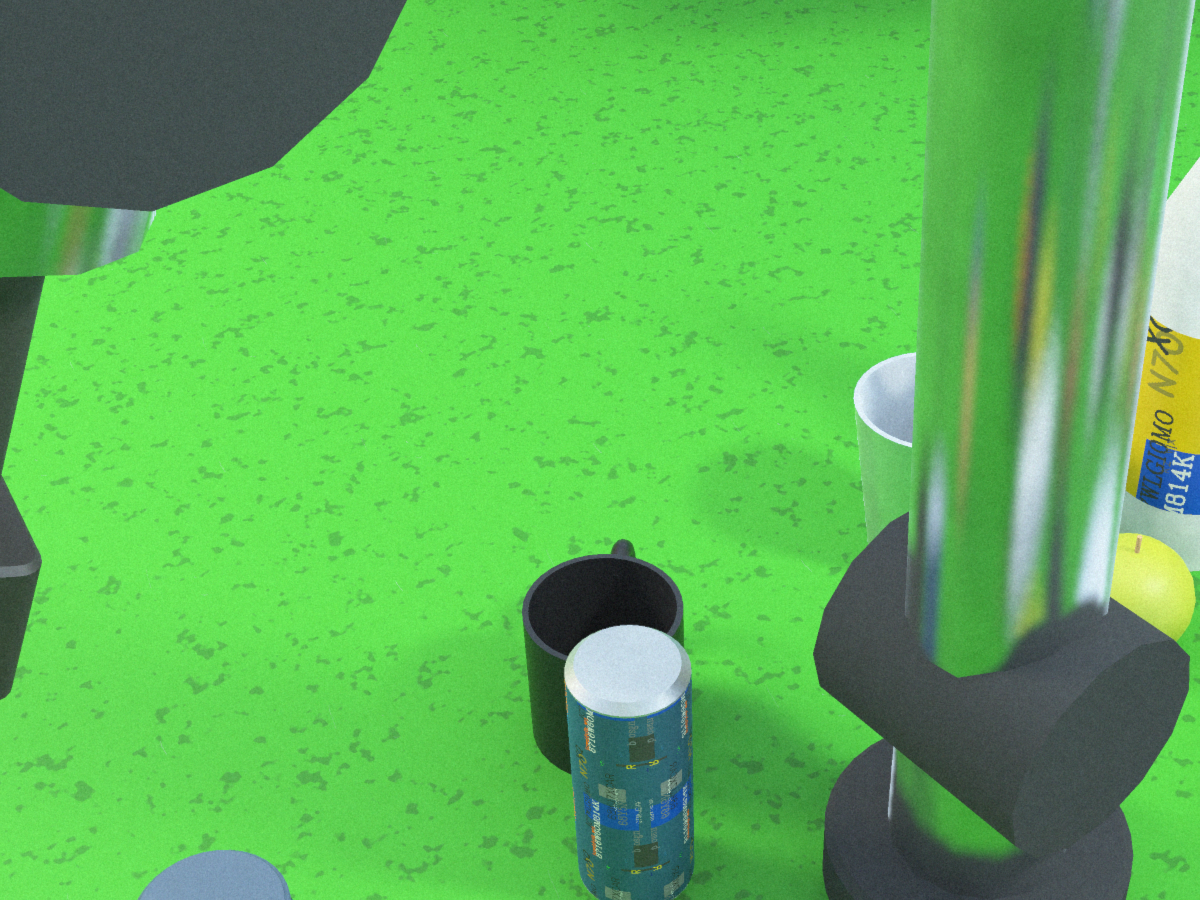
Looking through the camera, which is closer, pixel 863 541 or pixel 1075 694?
pixel 1075 694

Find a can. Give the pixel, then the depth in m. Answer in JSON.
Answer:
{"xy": [631, 762], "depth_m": 0.773}

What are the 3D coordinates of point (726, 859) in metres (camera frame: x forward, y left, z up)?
(0.860, -0.058, -0.189)

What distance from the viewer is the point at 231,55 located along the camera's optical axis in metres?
0.305

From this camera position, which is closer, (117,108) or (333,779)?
(117,108)

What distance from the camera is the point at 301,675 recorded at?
964mm

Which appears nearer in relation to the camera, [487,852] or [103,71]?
[103,71]

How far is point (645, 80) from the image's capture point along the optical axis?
4.782 feet

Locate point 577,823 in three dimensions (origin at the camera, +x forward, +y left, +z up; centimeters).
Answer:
(82.4, 1.0, -16.5)

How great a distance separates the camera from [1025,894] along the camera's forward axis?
0.795m

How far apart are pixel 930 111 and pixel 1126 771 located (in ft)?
1.008

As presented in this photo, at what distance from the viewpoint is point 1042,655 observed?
0.702 m

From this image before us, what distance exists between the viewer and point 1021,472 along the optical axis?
0.643m

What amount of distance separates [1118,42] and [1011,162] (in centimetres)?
4.9

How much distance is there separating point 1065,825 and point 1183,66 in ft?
1.044

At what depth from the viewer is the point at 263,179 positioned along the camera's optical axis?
4.469ft

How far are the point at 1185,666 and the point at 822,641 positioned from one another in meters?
0.144

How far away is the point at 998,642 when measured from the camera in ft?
2.290
